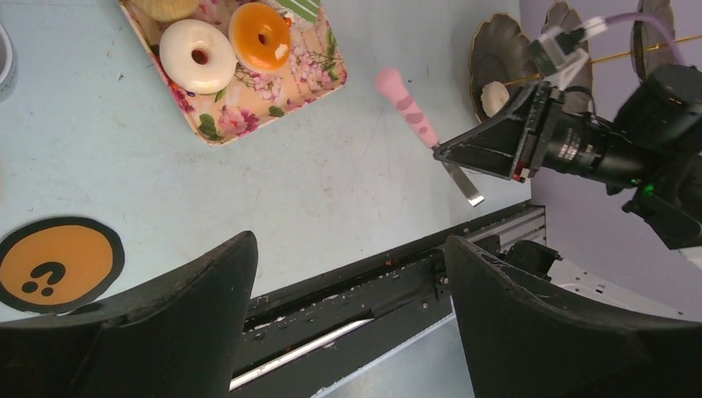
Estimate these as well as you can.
### Using clock directions with 12 straight ahead, is the white donut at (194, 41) nearer 3 o'clock or 9 o'clock for someone behind the camera facing the same way? Return JSON.
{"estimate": "9 o'clock"}

### Sorting detections by x ascending, would the white donut come after or before an object sitting exactly at the image centre? Return JSON.
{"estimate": "before"}

